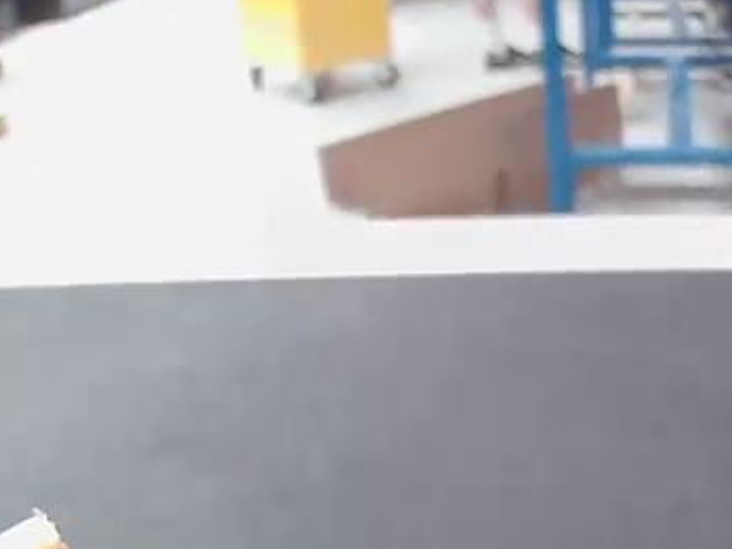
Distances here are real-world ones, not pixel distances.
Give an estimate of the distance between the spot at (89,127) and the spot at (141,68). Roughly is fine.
4 feet
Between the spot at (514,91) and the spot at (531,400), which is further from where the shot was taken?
The spot at (514,91)
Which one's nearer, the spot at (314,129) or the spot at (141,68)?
The spot at (314,129)
